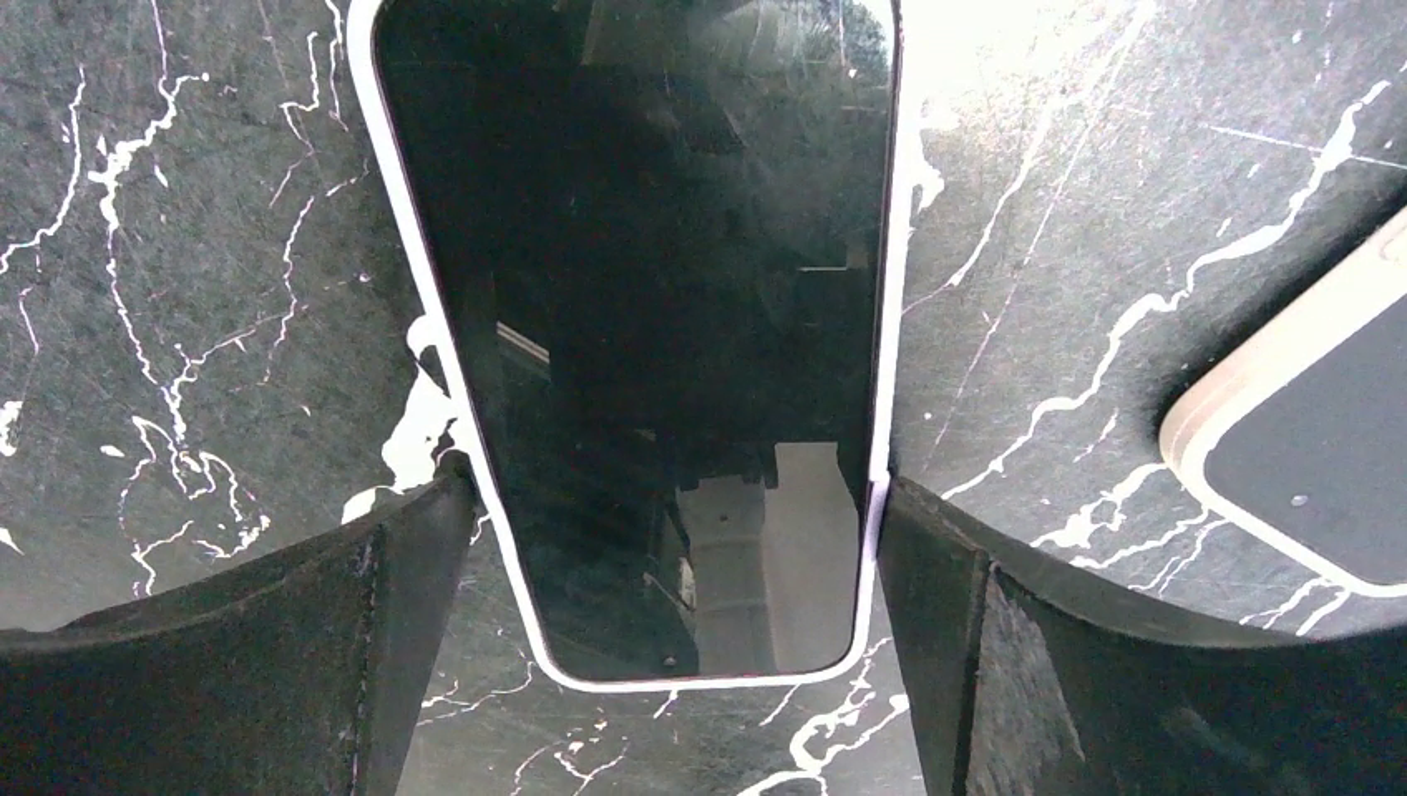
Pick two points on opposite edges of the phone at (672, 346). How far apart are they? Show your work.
Physical size ≈ 7.9 cm
Endpoints: (437, 346), (896, 346)
Size in pixels = 896 − 437 = 459 px
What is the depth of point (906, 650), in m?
0.124
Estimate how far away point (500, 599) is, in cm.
17.0
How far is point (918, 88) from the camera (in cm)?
10.3
